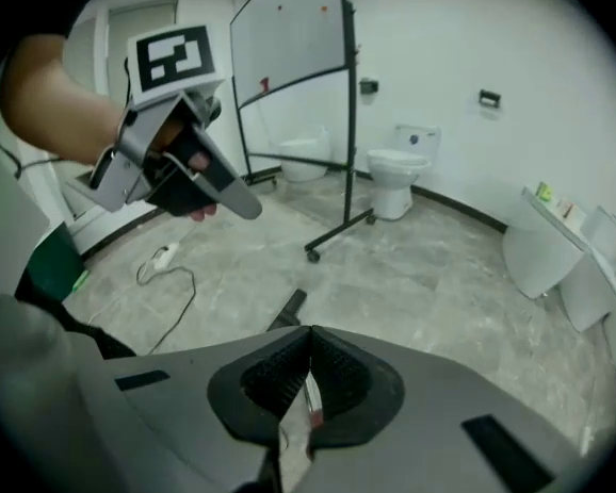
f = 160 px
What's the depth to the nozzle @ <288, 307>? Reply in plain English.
By my estimate, the nozzle @ <288, 307> is 56.8 centimetres from the camera.
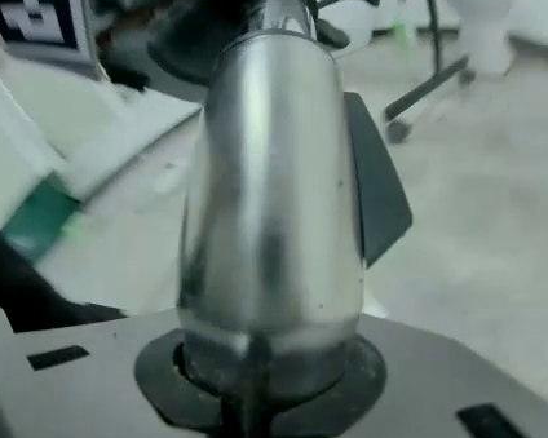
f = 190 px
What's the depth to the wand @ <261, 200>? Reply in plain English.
By my estimate, the wand @ <261, 200> is 6.1 centimetres from the camera.
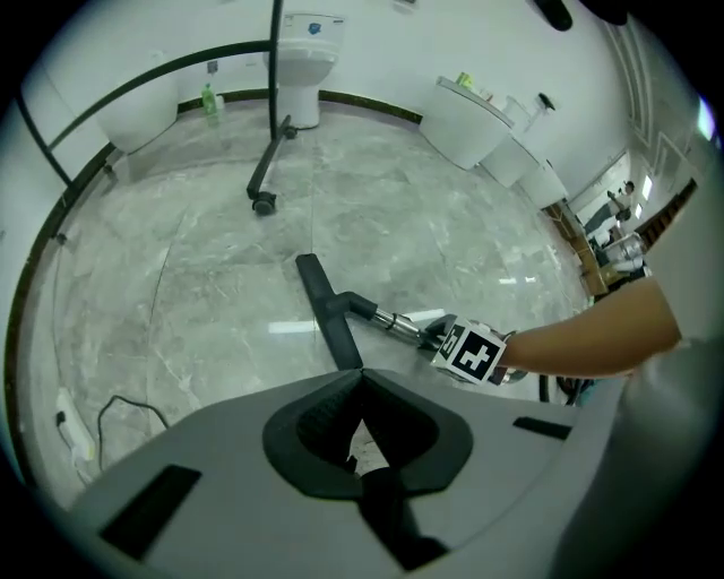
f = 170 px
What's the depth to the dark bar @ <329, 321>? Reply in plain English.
By my estimate, the dark bar @ <329, 321> is 31.8 centimetres from the camera.
